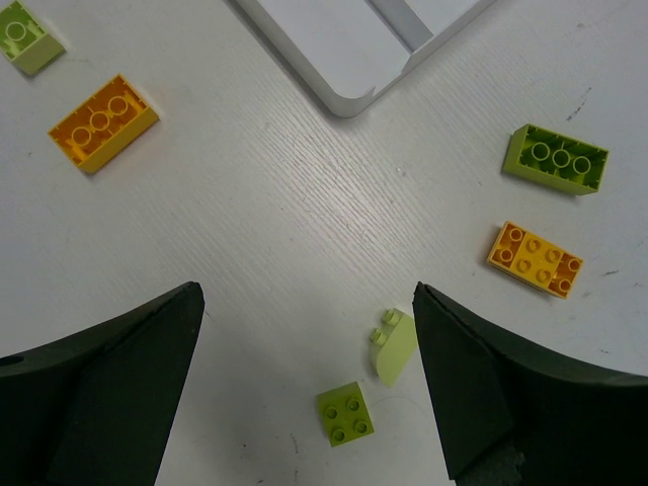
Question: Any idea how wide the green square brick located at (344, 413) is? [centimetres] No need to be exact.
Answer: 3 centimetres

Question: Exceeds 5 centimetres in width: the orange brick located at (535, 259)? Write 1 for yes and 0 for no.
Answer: 0

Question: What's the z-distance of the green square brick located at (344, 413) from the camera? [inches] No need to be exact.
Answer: 11 inches

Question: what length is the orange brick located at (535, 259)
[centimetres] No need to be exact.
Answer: 6 centimetres

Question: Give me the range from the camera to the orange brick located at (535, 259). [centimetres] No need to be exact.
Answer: 28 centimetres

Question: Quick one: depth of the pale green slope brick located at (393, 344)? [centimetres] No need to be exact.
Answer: 26 centimetres

